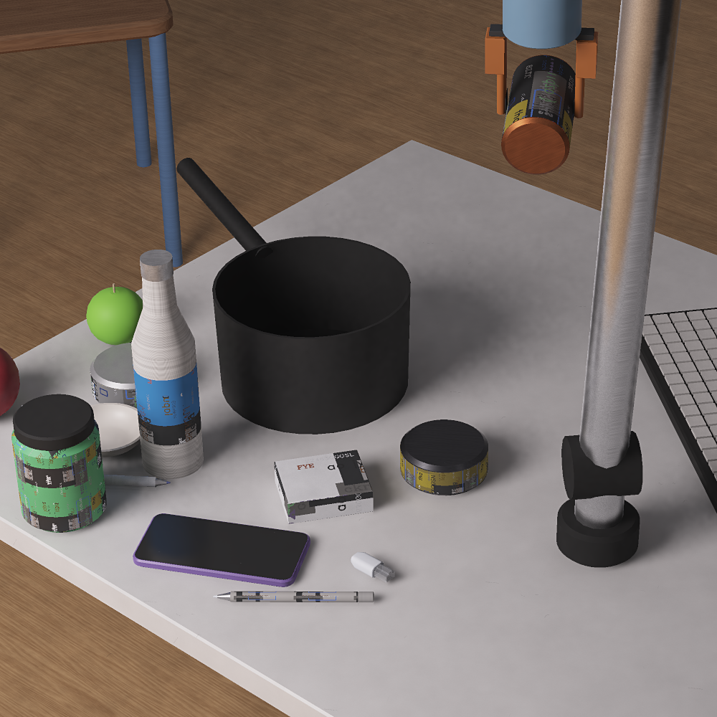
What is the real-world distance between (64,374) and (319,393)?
29.8 centimetres

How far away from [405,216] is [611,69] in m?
1.847

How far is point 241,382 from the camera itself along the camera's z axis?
2041 mm

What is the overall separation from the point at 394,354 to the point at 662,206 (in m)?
1.727

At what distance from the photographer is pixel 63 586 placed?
110.38 inches

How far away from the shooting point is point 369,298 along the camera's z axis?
215.6cm

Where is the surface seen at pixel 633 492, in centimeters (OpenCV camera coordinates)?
(24.5, 11.9, 182.5)

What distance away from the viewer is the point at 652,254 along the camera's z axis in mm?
2325

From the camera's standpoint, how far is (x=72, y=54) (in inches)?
167.74

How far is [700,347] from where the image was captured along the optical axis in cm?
213.0

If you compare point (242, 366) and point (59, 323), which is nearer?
point (242, 366)

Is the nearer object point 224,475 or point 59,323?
point 224,475

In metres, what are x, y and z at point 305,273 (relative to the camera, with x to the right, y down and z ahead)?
(-0.056, -0.090, 2.162)

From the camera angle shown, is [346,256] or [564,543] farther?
[346,256]

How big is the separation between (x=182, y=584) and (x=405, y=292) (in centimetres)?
41.4

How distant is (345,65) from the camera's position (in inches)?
164.95

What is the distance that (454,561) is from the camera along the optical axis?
1869 mm
